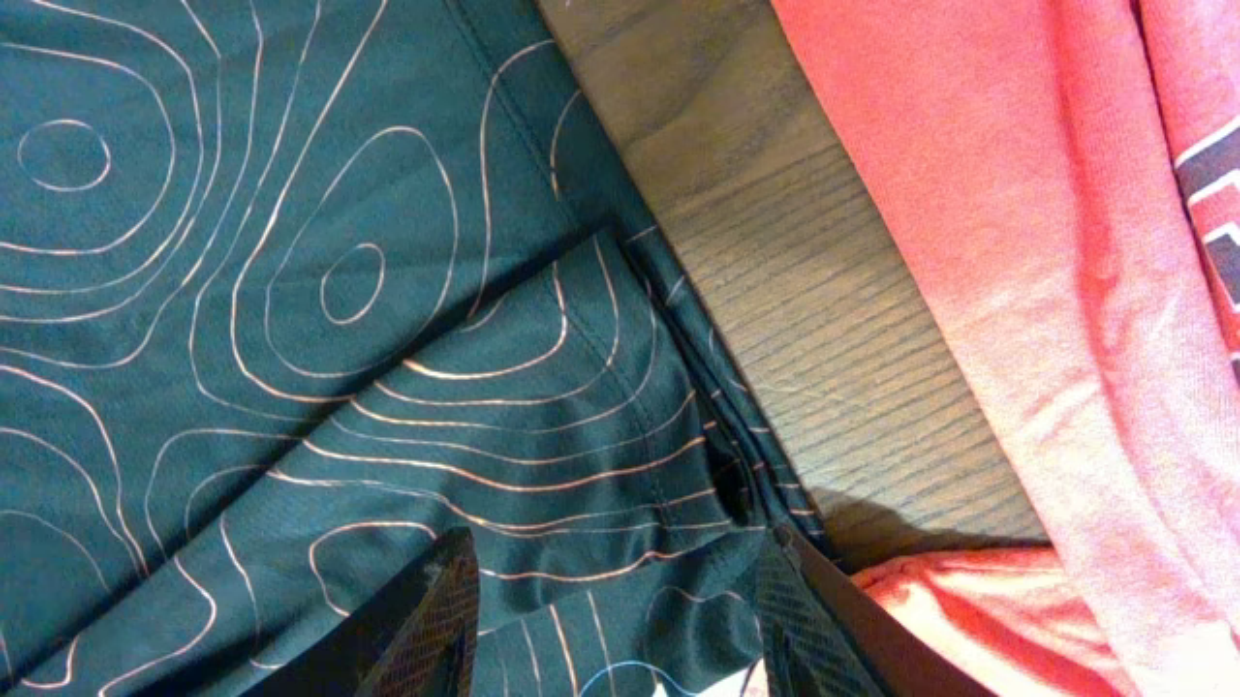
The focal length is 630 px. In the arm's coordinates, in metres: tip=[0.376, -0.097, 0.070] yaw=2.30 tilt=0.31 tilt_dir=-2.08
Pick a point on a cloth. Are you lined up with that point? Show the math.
Cloth: at (996, 107)
Spot straight below the gripper: (645, 436)
Offset right in the picture ≈ 0.082 m
Offset up in the picture ≈ 0.084 m
Picture right, in the arm's axes = (cos(yaw), sin(yaw)) = (cos(2.30), sin(2.30)) = (-0.666, 0.746)
Picture up, in the arm's axes = (-sin(yaw), cos(yaw)) = (-0.746, -0.666)
Move = offset right × picture right + offset up × picture up = 0.082 × (-0.666, 0.746) + 0.084 × (-0.746, -0.666) = (-0.117, 0.005) m
New position = tip + move = (0.376, -0.097) + (-0.117, 0.005) = (0.259, -0.092) m
Length of the move = √((-0.117)² + 0.005²) = 0.117 m
Lined up (within 0.02 m)? 0.117 ≥ 0.02, so no
